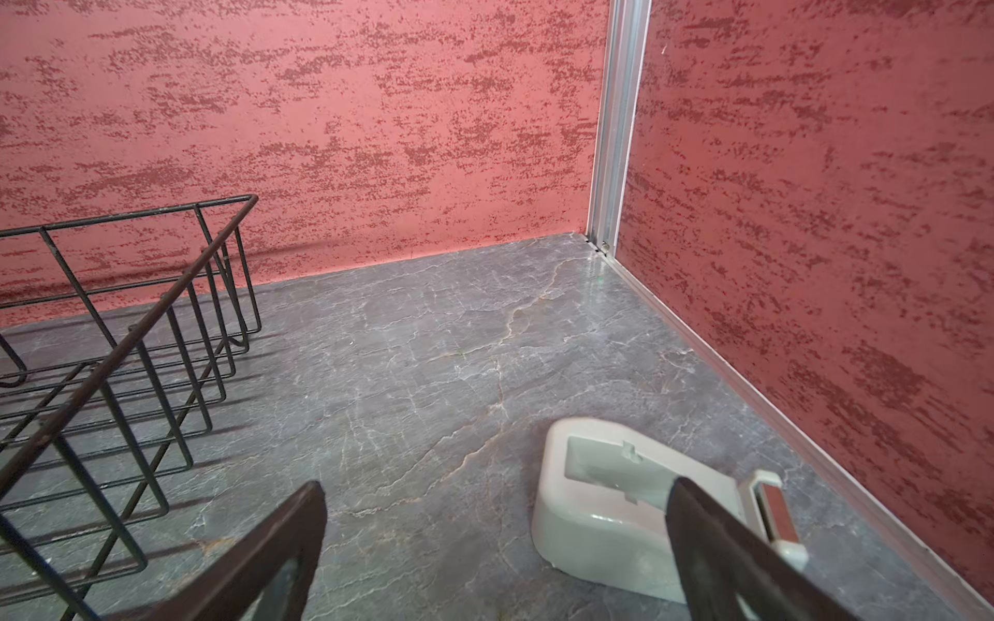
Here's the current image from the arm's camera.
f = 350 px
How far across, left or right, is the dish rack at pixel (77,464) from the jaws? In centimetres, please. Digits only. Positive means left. 16.1
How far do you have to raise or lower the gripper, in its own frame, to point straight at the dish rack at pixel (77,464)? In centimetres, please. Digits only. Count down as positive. 2.4
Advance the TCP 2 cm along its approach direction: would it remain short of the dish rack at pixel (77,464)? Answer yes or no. yes
